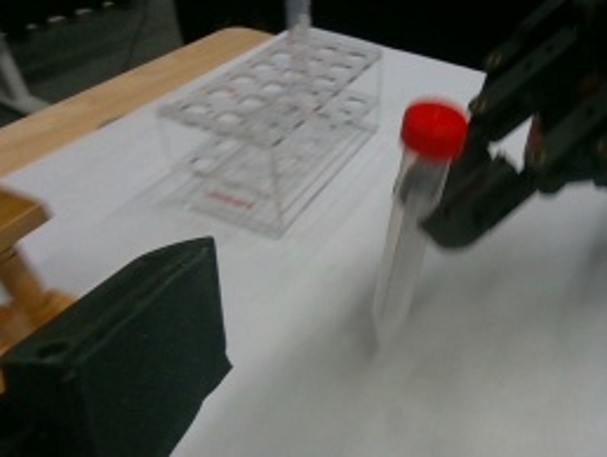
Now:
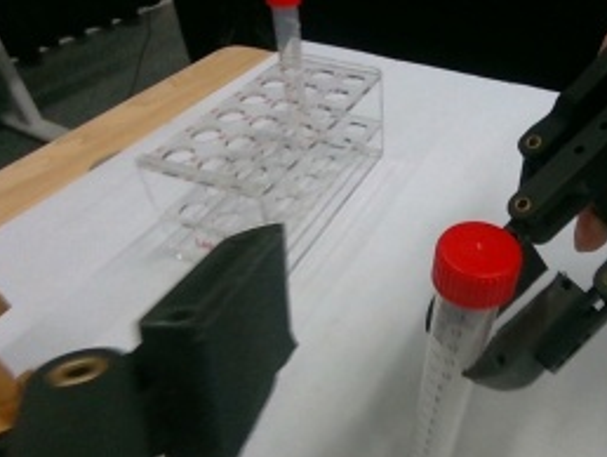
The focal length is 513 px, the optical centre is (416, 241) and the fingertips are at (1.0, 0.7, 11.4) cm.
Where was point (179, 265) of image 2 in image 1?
[187, 214]
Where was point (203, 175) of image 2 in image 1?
[219, 125]
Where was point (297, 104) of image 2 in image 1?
[304, 74]
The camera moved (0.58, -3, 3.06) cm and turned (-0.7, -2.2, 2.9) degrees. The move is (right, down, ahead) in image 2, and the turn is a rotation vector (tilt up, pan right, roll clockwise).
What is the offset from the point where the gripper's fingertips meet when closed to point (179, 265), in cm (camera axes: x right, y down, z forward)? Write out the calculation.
Match in image 1: (187, 214)
Lens distortion: small
With the camera's turn undone = (187, 214) rotated by (0.7, 2.2, -2.9) degrees = (209, 219)
Shift in y = 219 - 265 = -46 px
Pixels from centre = 219 - 241 = -22 px
Depth = (focal length * move down - pixels from centre * move ahead) / shift = (513 * (-3) - (-22) * 3.06) / (-46) = (-1539 - (-67.32)) / (-46) = -1471.68 / (-46) = 32.0 cm
Right of the camera = (x - centre x) * depth / focal length = (179 - 416) * 32.0 / 513 = -14.8 cm
Down from the camera = (y - centre y) * depth / focal length = (265 - 241) * 32.0 / 513 = 1.5 cm
From the fingertips = (right, down, depth) - fingertips = (-14.8, 1.5, 32.0) - (1.0, 0.7, 11.4) = (-15.8, 0.8, 20.6) cm
Between the fingers? no
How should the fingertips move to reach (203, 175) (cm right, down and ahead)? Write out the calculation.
Match in image 1: (219, 125)
Lens distortion: small
With the camera's turn undone = (219, 125) rotated by (0.7, 2.2, -2.9) degrees = (235, 130)
Shift in y = 130 - 175 = -45 px
Pixels from centre = 130 - 241 = -111 px
Depth = (focal length * move down - pixels from centre * move ahead) / shift = (513 * (-3) - (-111) * 3.06) / (-45) = (-1539 - (-339.66)) / (-45) = -1199.34 / (-45) = 26.7 cm
Right of the camera = (x - centre x) * depth / focal length = (203 - 416) * 26.7 / 513 = -11.1 cm
Down from the camera = (y - centre y) * depth / focal length = (175 - 241) * 26.7 / 513 = -3.4 cm
From the fingertips = (right, down, depth) - fingertips = (-11.1, -3.4, 26.7) - (1.0, 0.7, 11.4) = (-12.1, -4.1, 15.3) cm
Between the fingers? no
